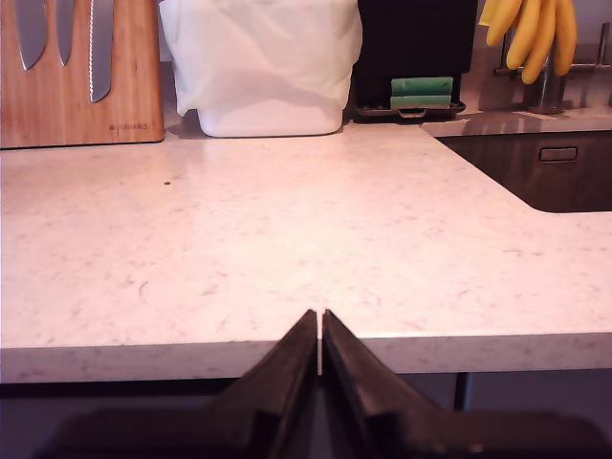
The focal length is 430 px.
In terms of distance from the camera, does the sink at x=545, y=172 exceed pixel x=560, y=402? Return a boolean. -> True
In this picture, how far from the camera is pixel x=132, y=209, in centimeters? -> 32.2
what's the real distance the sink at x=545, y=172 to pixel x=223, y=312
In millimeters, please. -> 695
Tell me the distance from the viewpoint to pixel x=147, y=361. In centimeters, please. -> 17.9
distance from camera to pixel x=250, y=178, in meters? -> 0.395
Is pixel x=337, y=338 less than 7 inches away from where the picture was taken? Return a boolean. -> True
